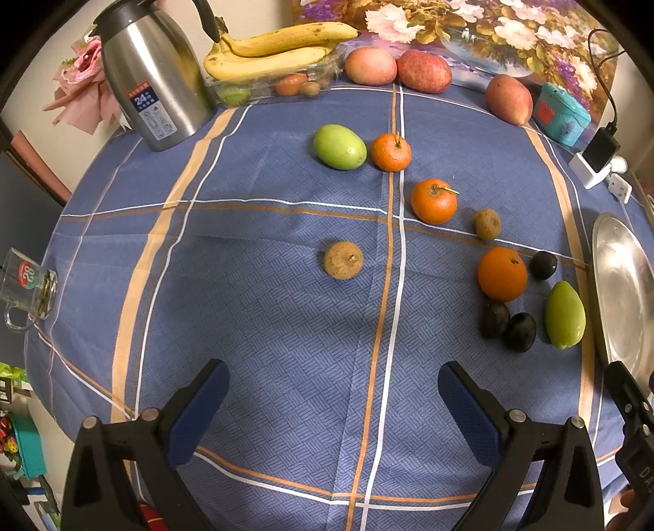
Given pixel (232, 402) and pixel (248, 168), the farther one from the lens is pixel (248, 168).
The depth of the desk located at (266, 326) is 170 millimetres.
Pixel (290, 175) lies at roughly 213 millimetres from the camera.
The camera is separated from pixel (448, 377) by 93 millimetres.
